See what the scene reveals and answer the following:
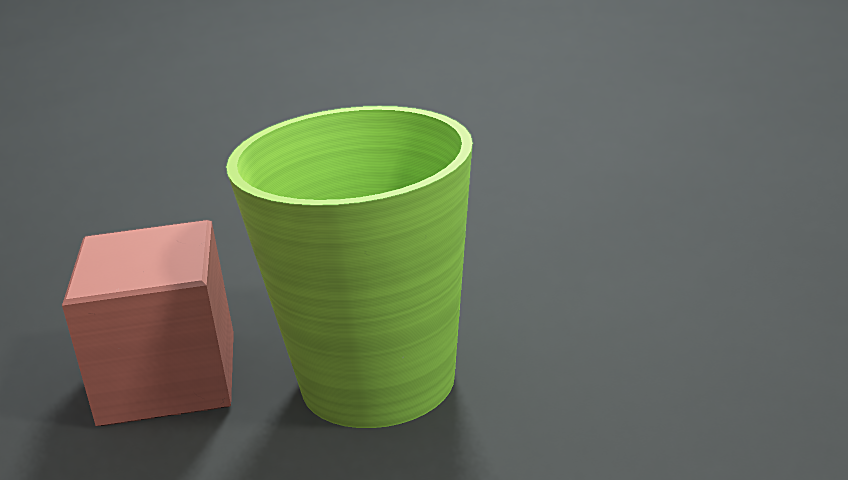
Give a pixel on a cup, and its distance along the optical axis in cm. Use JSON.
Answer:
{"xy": [361, 255], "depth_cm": 29.0}

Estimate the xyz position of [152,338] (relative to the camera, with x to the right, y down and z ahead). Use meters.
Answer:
(-0.083, 0.030, 0.327)

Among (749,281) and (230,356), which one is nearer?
(230,356)

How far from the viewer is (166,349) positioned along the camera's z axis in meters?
0.329

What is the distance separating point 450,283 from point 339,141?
6.4 cm

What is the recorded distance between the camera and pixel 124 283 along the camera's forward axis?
1.062 feet

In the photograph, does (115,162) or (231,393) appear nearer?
(231,393)

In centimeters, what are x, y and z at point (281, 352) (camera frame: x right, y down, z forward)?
(-4.9, 3.9, 36.9)

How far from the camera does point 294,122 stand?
0.336m

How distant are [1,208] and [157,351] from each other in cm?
21.0

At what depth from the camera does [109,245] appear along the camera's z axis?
1.140 ft

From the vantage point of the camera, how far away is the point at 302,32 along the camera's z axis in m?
0.713

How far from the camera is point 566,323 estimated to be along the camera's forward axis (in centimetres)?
37.1

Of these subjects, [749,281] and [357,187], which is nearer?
[357,187]

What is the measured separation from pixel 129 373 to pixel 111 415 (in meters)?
0.017

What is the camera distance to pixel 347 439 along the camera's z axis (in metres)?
0.324

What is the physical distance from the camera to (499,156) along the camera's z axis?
0.503 metres

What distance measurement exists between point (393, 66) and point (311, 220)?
364 mm
